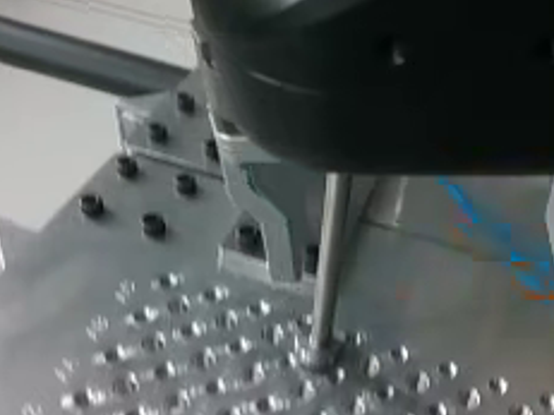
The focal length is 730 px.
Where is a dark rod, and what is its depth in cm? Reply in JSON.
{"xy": [46, 53], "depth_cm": 47.0}
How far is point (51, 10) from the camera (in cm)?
177.3
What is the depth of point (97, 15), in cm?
178.1
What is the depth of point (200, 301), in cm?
29.6
